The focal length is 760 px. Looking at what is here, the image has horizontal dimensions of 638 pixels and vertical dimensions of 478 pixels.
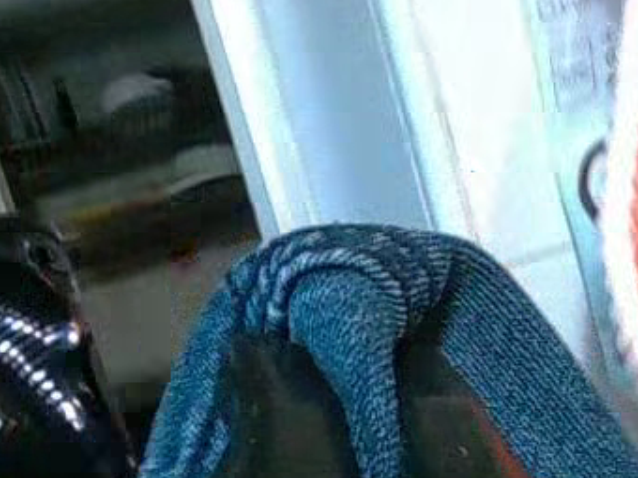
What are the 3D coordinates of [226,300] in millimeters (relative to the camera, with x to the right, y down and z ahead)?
(-12, 8, 96)

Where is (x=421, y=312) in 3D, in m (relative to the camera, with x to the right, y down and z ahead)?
(0.013, 0.010, 0.098)

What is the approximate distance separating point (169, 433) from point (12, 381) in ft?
2.278

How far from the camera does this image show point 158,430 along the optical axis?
9.2cm

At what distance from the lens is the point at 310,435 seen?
68mm

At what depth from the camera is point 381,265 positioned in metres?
0.094

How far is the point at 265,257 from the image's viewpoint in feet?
0.320

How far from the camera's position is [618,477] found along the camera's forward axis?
0.102m

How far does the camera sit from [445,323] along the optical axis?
0.104 metres

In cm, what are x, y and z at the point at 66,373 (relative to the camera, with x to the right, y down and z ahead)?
(-24.5, 13.1, 72.1)

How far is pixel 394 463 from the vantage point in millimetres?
69

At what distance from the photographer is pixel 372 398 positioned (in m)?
0.074

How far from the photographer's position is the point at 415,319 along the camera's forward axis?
0.096 m
